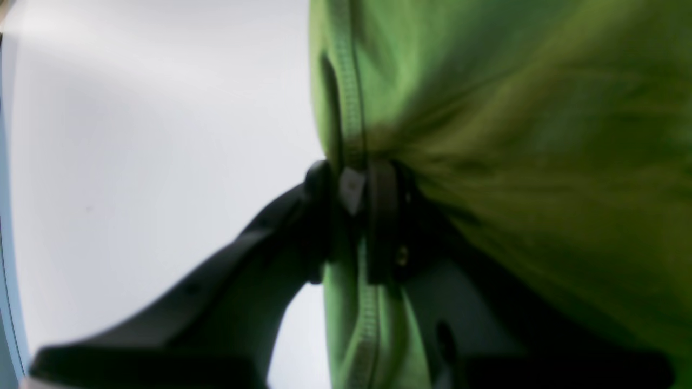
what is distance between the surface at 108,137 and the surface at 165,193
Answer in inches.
around 2.8 in
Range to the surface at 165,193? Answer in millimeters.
around 170 mm
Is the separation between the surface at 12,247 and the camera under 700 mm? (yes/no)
yes
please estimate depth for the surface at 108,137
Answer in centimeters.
around 19.4 cm
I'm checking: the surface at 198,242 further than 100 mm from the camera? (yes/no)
yes
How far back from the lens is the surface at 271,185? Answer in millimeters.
around 133 mm
